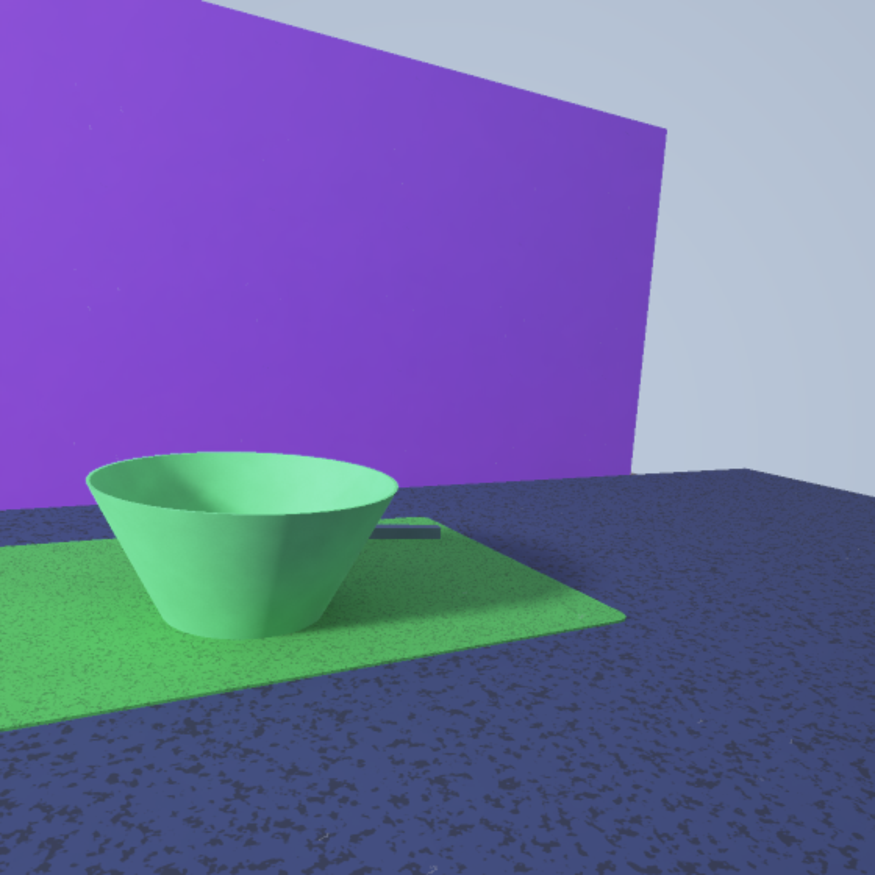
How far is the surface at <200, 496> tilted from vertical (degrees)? 27
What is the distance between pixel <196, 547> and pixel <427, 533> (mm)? 280
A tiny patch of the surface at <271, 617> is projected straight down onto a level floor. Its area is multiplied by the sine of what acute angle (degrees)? 27
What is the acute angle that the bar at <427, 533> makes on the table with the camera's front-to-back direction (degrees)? 74
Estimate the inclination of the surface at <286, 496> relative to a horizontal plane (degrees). 63
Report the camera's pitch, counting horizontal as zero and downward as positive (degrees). 8
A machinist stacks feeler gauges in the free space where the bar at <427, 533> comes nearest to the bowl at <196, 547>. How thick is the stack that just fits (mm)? 107
